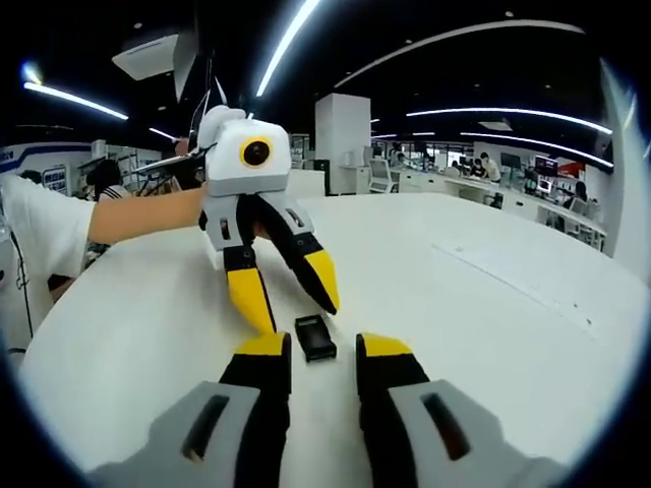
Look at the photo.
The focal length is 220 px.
The distance from the spot at pixel column 436, row 379 to the buckle @ column 315, row 337 is 3.5 inches.
The distance from the spot at pixel column 330, row 112 to the spot at pixel column 242, row 82 is 83.6 inches.
The distance from the spot at pixel column 400, row 333 to the spot at pixel column 239, row 304 is 4.7 inches.
The distance from the spot at pixel column 422, row 187 to the spot at pixel column 205, row 141 is 111.2 inches.
The buckle @ column 315, row 337 and the spot at pixel column 422, row 187 differ in depth, and the closer of them is the buckle @ column 315, row 337.
The estimated depth of the spot at pixel column 400, row 333 from the camera is 5.9 inches.
The spot at pixel column 205, row 141 appears at a camera distance of 6.4 inches.
Along the camera's viewing axis, the spot at pixel column 242, row 82 is 129.3 inches out.
